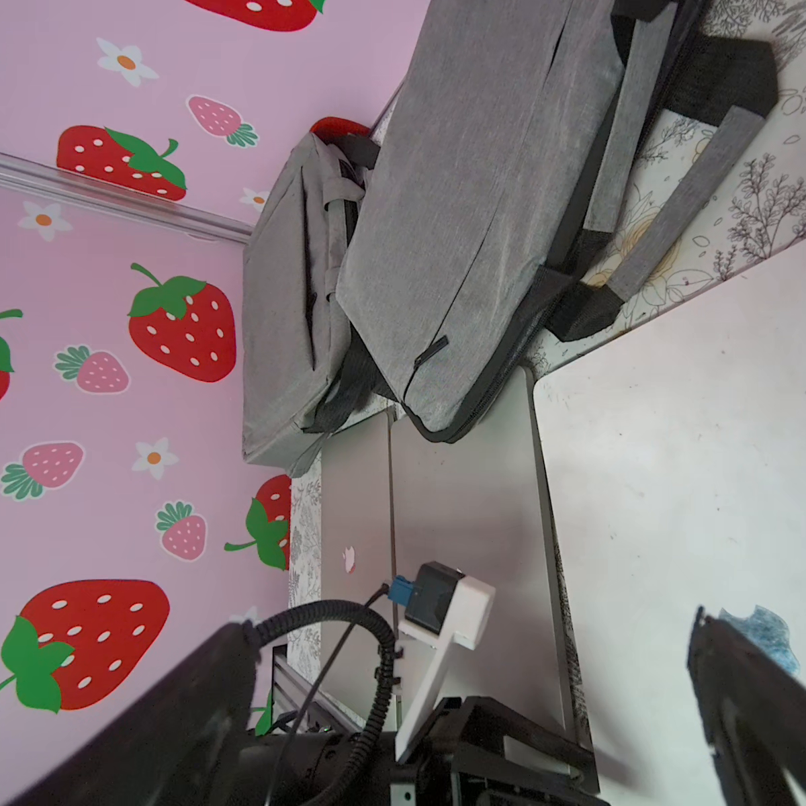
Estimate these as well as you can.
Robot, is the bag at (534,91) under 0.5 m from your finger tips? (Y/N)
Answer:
Y
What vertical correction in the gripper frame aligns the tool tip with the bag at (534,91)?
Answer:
up by 0.124 m
